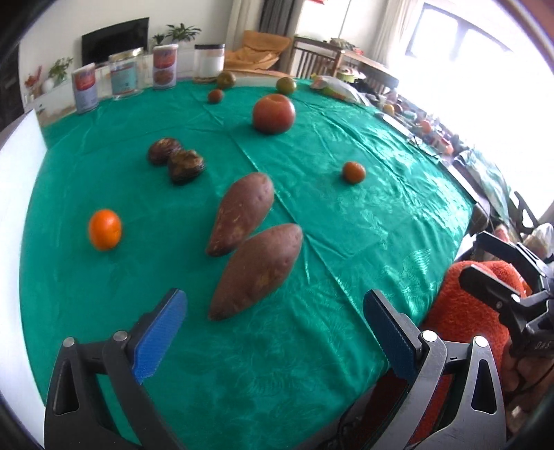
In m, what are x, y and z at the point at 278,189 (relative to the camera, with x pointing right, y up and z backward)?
(0.004, 0.043, -0.230)

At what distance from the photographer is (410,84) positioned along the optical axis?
6.954ft

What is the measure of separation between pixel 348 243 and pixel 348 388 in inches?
5.28

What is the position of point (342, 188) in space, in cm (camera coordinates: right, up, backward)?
(8.7, 5.2, -25.7)

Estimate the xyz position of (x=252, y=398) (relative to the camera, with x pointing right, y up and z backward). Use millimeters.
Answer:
(-14, -110, -107)

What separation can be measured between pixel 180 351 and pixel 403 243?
249 mm

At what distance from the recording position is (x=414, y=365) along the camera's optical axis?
56mm

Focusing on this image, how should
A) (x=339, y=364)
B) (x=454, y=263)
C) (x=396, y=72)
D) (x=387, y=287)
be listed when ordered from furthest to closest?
(x=396, y=72), (x=454, y=263), (x=387, y=287), (x=339, y=364)

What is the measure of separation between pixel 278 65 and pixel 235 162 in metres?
2.59

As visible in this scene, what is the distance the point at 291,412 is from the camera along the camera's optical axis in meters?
0.10

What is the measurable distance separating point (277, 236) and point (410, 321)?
9.8cm

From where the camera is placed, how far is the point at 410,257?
0.21 m

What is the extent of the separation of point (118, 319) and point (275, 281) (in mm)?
121

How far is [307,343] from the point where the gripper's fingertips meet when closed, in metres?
0.05

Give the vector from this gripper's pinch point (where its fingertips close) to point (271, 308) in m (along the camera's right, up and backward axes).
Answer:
(-0.001, -0.024, -0.020)

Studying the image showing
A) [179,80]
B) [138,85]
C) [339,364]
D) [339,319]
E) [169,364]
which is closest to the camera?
[169,364]

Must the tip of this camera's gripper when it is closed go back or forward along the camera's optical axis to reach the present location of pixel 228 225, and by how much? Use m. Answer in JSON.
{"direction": "forward", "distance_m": 0.025}

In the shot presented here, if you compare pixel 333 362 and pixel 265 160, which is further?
pixel 265 160

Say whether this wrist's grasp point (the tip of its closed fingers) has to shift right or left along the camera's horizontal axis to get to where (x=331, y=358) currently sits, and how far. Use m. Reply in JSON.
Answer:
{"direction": "right", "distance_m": 0.043}

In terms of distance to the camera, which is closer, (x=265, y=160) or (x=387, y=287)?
(x=387, y=287)

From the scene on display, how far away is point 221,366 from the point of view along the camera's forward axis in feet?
0.39

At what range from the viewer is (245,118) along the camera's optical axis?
332 mm

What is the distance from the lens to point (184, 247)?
0.17 m

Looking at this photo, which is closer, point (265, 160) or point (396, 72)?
point (265, 160)

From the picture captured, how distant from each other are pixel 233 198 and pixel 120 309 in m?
0.13

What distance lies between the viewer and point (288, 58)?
1.90 m

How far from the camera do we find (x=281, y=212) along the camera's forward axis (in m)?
0.21
